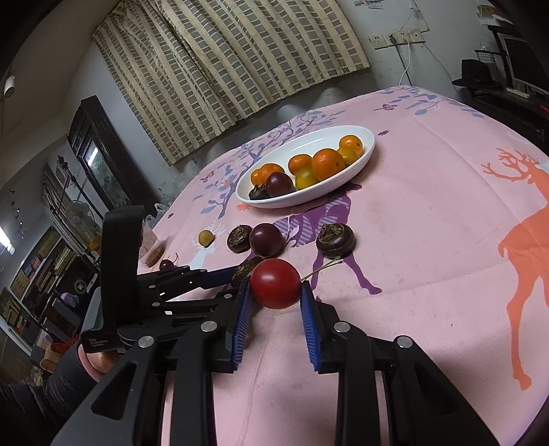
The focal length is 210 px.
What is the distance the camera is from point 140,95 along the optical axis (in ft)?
3.25

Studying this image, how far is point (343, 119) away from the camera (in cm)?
49.2

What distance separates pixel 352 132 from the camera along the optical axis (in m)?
0.34

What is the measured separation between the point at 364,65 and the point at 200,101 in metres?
0.88

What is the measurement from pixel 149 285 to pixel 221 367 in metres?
0.15

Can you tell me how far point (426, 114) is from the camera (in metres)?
0.29

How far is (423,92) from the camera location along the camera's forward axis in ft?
1.21

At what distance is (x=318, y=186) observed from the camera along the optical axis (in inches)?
9.46

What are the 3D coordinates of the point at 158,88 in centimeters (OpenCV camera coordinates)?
(-75.6, -93.5, 96.4)

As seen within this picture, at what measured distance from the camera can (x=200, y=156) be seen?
52.55 inches

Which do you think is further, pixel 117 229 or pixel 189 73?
pixel 189 73

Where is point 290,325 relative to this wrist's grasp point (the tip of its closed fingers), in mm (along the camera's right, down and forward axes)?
(11, 40, 35)

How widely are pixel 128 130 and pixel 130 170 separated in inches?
13.16

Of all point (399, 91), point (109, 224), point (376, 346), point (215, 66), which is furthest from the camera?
point (215, 66)

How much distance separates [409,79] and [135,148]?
1974 millimetres

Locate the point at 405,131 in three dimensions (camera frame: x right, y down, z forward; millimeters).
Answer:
(229, -180, 290)

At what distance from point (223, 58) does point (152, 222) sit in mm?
1099

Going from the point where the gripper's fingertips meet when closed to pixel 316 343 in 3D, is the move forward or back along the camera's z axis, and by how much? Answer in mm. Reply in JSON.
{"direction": "back", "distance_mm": 59}

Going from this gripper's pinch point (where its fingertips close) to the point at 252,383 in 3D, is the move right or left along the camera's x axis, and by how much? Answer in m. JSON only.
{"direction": "left", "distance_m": 0.020}

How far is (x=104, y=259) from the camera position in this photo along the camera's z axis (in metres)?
0.10

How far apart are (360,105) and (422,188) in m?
0.49

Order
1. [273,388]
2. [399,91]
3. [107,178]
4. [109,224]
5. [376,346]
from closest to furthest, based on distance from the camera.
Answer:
1. [376,346]
2. [109,224]
3. [273,388]
4. [399,91]
5. [107,178]

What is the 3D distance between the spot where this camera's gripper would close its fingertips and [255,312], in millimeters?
77

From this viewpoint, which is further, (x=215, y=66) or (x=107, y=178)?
(x=107, y=178)

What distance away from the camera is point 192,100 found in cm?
95.1

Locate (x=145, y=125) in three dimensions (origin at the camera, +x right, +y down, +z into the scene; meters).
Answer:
(-0.914, -0.760, 1.131)

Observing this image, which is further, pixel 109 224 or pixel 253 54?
pixel 253 54
